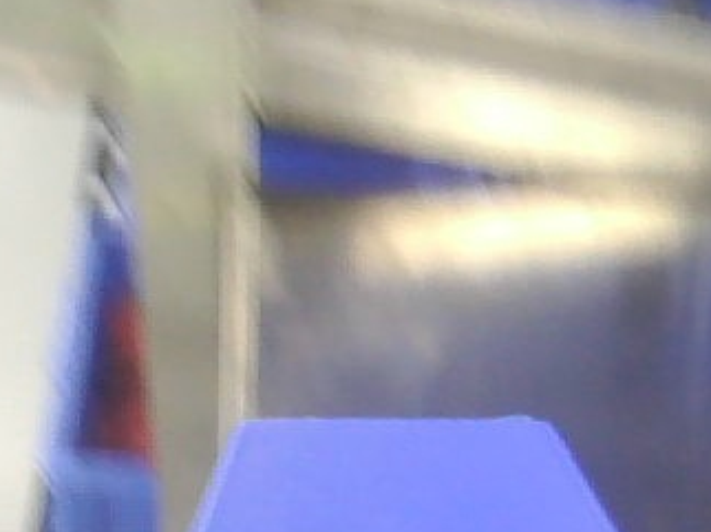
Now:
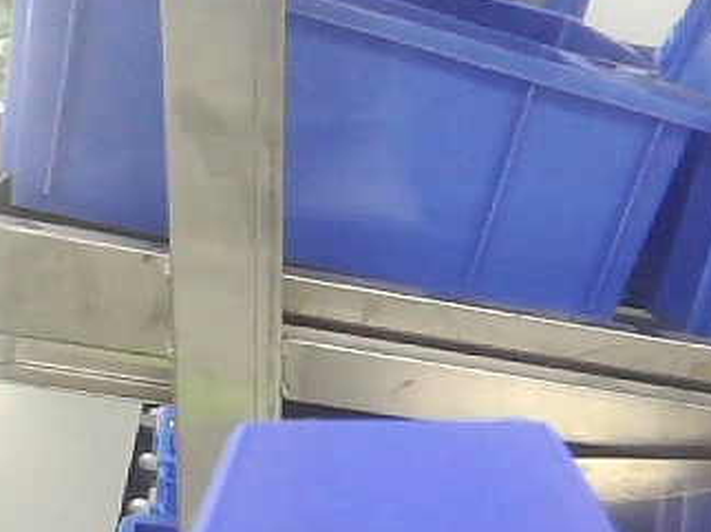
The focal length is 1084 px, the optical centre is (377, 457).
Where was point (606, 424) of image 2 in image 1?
[633, 145]
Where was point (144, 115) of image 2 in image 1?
out of view
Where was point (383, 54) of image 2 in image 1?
out of view
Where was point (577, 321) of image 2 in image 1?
[611, 9]
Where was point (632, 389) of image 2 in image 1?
[669, 101]
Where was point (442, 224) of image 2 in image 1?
out of view
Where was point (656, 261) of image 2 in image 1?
out of view
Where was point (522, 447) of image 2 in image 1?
moved
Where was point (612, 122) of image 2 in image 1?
out of view
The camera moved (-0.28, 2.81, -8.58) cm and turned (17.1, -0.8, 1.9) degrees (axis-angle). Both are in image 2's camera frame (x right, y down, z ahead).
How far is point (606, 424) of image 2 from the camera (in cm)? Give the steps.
Match in image 1: (633, 145)
Lens distortion: small
Without the rotation = (633, 145) rotated by (-17.1, 0.8, -1.9) degrees = (634, 468)
Shift in y = 468 - 424 = 44 px
Pixels from centre = 468 - 457 = 11 px
Depth = (focal length × move down - pixels from centre × move ahead) / shift = (1084 × 2.81 - 11 × (-8.58)) / 44 = (3046.04 - (-94.38)) / 44 = 3140.42 / 44 = 71.4 cm
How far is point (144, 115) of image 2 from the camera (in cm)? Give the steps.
Match in image 1: out of view, so can't triangulate
Depth ≈ 63.8 cm
